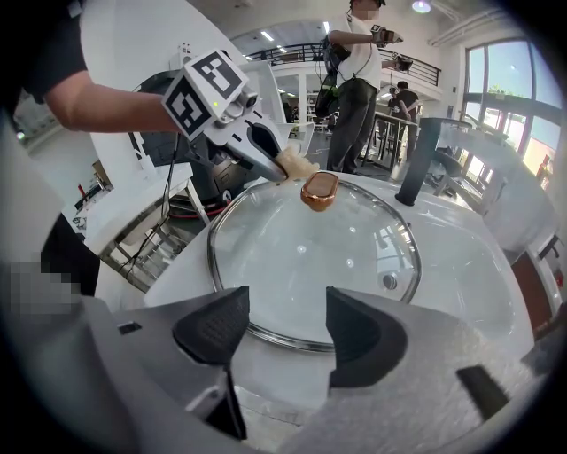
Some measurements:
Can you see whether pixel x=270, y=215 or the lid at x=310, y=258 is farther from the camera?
Pixel x=270, y=215
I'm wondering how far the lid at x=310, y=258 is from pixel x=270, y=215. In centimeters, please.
About 10.2 centimeters
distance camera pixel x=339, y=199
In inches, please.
About 9.8 inches
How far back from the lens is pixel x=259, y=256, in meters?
About 0.173 meters
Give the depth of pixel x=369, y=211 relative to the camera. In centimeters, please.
About 21.8 centimeters
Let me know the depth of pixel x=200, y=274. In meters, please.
About 0.146 meters
